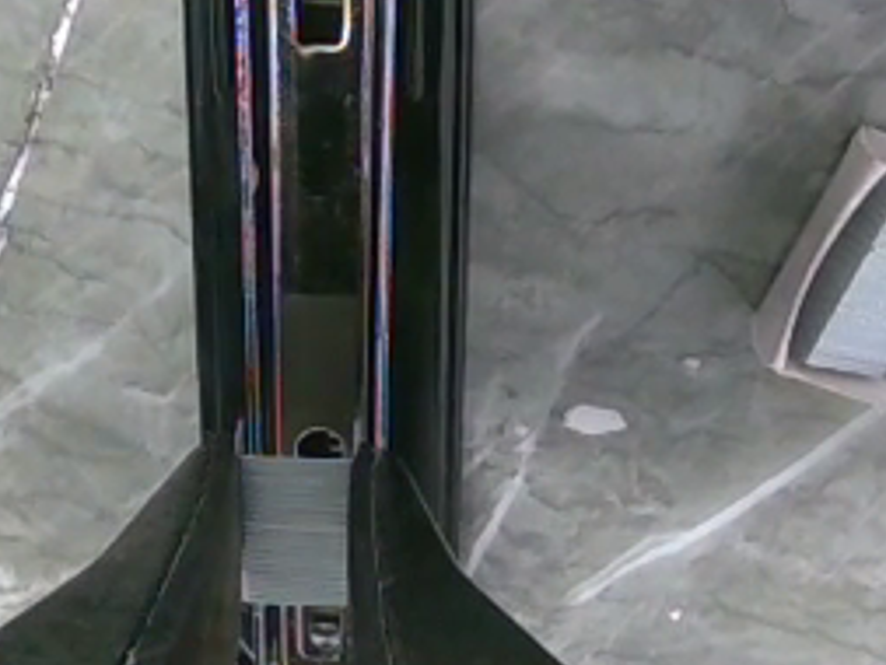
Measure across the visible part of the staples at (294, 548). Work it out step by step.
True size ≈ 1.8 cm
Edge pixels: (294, 456), (294, 607)
Apparent size = 607 - 456 = 151 px
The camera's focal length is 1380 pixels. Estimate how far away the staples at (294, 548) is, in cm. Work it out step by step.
Distance from the camera = focal length * true size / apparent size = 1380 * 1.8 / 151 = 16.5 cm
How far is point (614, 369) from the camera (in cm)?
18.7
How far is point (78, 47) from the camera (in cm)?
16.7
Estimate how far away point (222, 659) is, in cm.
11.6
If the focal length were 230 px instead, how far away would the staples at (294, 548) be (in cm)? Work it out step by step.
Distance from the camera = focal length * true size / apparent size = 230 * 1.8 / 151 = 2.7 cm
